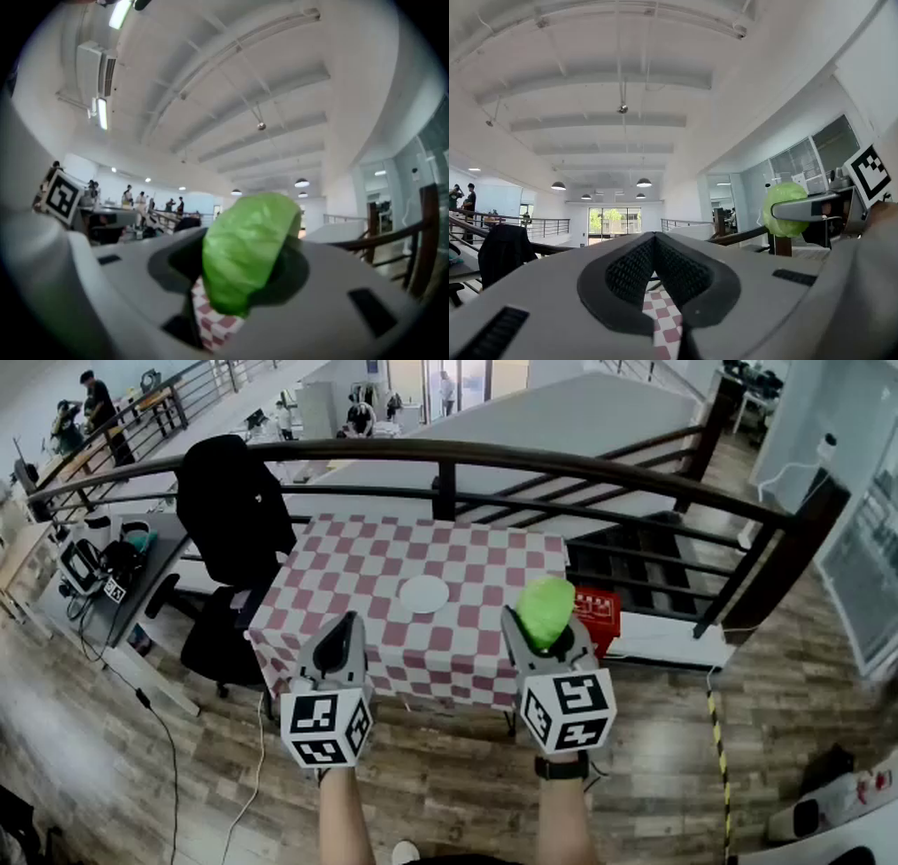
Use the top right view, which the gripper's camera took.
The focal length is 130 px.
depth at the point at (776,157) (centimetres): 346.4
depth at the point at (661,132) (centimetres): 427.6
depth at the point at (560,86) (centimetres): 166.5
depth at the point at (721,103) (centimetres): 230.6
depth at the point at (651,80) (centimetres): 217.2
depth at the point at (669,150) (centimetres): 529.9
